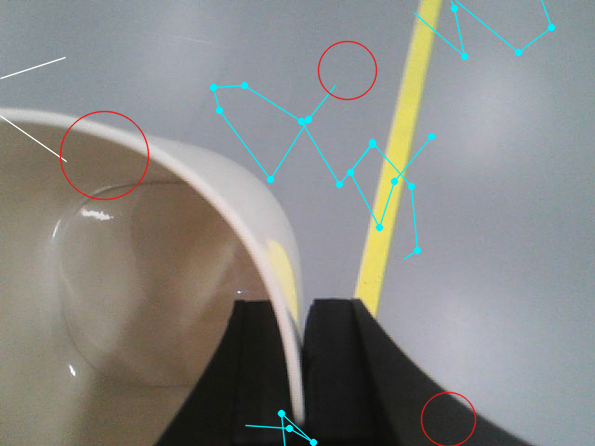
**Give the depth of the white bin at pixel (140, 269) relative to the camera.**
0.188 meters

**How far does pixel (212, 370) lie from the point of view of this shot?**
0.085 meters

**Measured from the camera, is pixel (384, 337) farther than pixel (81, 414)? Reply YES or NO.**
NO

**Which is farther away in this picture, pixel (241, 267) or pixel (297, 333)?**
pixel (241, 267)

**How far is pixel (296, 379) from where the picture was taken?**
0.084 meters

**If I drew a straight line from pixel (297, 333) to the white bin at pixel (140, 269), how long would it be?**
0.113 meters

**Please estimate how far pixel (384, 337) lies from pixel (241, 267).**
0.095 meters

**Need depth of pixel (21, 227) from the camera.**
0.160 meters

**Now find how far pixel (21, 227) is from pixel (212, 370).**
0.111 meters

